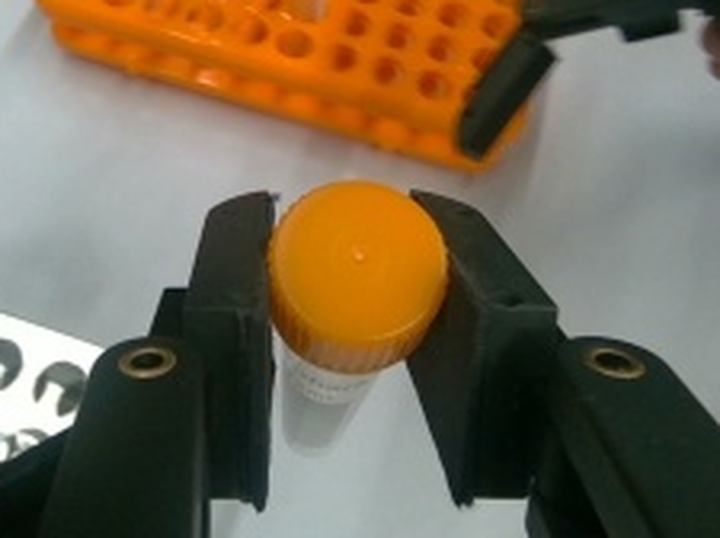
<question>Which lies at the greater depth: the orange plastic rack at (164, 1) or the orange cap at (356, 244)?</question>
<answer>orange plastic rack</answer>
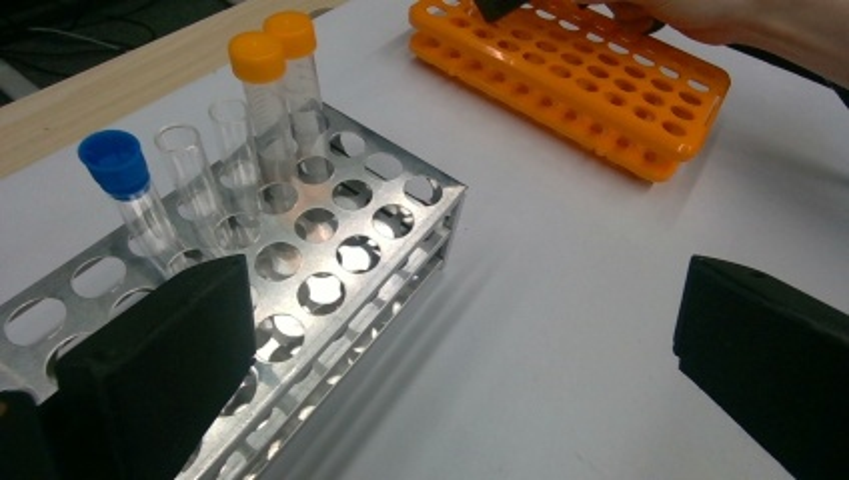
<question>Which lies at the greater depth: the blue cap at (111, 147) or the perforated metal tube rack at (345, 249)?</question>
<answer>perforated metal tube rack</answer>
